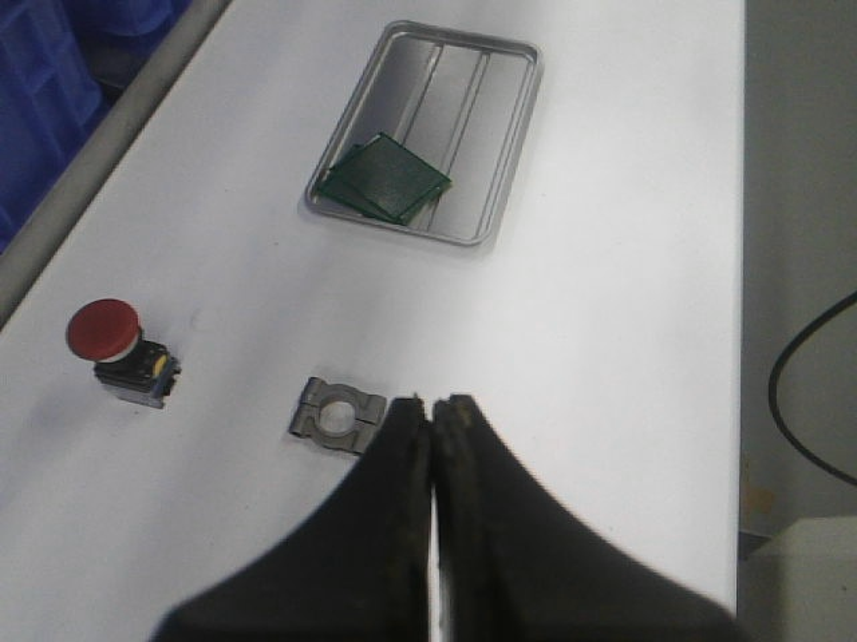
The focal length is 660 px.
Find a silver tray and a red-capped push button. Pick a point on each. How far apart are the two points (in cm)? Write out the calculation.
Silver tray: at (447, 92), depth ≈ 57.4 cm
Red-capped push button: at (102, 333), depth ≈ 36.1 cm
Offset in the image plane ≈ 27.7 cm
Depth offset = 57.4 − 36.1 = 21.3 cm
Straight-line distance = √(offset in the image plane² + depth offset²) = √(27.7² + 21.3²) = 34.9 cm
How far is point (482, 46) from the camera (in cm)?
60.4
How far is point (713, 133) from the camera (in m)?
0.54
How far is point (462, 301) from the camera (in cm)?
46.1
